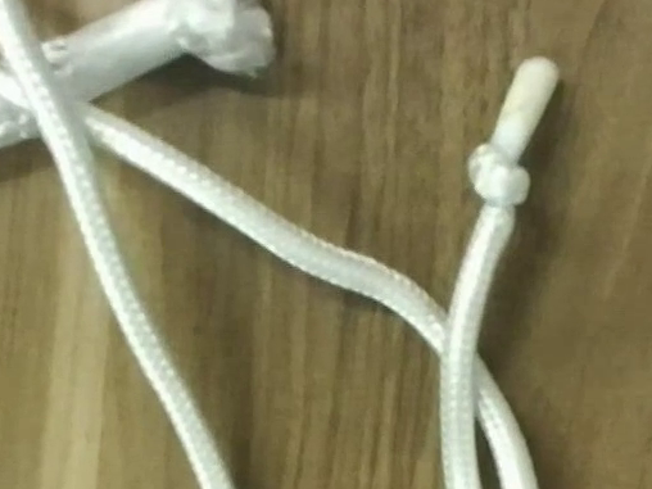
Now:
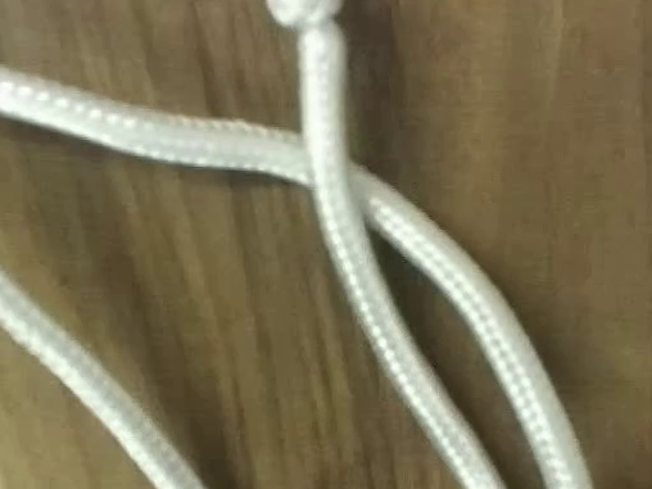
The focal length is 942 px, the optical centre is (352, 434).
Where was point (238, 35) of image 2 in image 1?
[385, 191]
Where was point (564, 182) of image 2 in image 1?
[596, 366]
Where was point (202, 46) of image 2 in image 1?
[355, 192]
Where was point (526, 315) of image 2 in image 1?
[541, 457]
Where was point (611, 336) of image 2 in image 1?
out of view
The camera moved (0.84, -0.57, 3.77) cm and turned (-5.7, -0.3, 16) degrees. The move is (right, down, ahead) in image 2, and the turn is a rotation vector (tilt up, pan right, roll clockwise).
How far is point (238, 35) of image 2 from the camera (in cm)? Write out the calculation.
Same point in image 1: (385, 191)
Lens distortion: small
With the camera's turn undone = (385, 191) rotated by (5.7, 0.3, -16) degrees = (307, 89)
Parallax in x = 307 - 238 = 69 px
Pixels from centre = 307 - 352 = -45 px
Depth = (focal length × move right - pixels from centre × move ahead) / parallax = (942 × 0.84 - (-45) × 3.77) / 69 = (791.28 - (-169.65)) / 69 = 960.93 / 69 = 13.9 cm
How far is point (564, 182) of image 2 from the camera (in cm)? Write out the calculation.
Same point in image 1: (596, 366)
Lens distortion: small
With the camera's turn undone = (596, 366) rotated by (5.7, 0.3, -16) degrees = (563, 205)
Parallax in y = 205 - 182 = 23 px
Pixels from centre = 205 - 434 = -229 px
Depth = (focal length × move down - pixels from centre × move ahead) / parallax = (942 × (-0.57) - (-229) × 3.77) / 23 = (-536.94 - (-863.33)) / 23 = 326.39 / 23 = 14.2 cm
